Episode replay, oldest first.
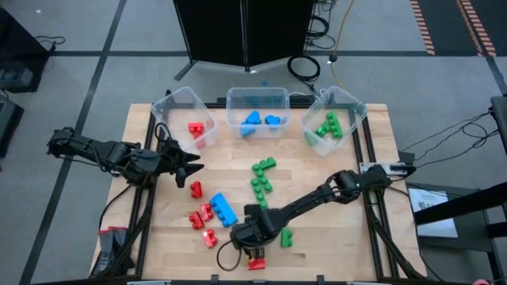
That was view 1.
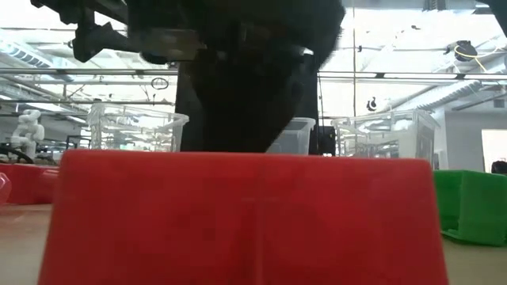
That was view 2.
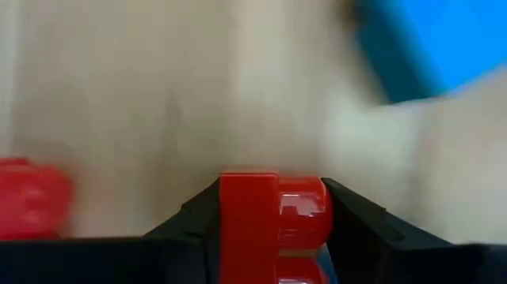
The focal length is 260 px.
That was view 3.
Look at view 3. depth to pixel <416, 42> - 0.086 m
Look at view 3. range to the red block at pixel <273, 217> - 0.077 m
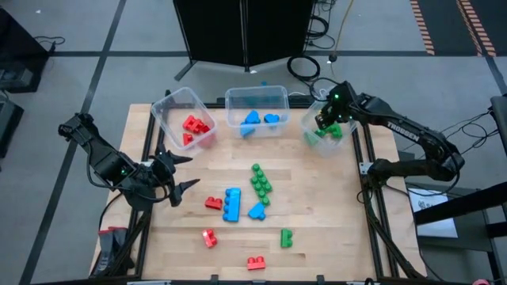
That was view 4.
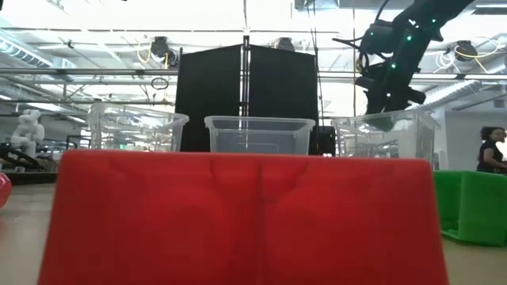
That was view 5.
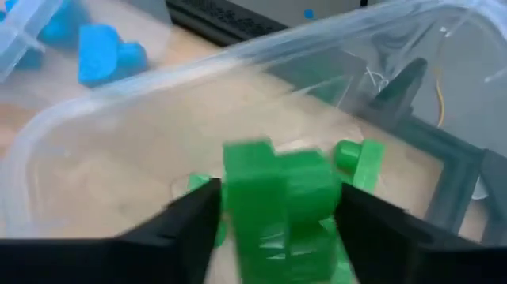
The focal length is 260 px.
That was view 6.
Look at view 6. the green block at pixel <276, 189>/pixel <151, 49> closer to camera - The green block at pixel <276, 189>
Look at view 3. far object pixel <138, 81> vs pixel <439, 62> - Pixel <138, 81>
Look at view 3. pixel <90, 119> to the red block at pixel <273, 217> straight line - 0.096 m
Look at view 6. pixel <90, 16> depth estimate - 0.294 m
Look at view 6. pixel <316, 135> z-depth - 0.269 m
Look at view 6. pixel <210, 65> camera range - 0.118 m
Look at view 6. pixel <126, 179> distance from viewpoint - 0.259 m
